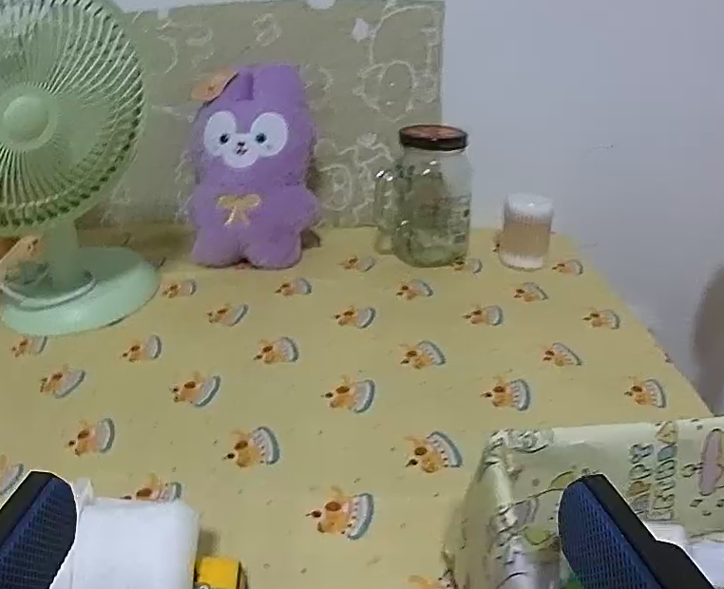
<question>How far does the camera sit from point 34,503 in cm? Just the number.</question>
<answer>8.8</answer>
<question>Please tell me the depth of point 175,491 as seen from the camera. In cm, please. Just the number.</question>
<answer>32.9</answer>
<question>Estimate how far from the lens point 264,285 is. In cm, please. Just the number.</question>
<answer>57.6</answer>
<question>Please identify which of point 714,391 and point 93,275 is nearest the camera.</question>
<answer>point 93,275</answer>
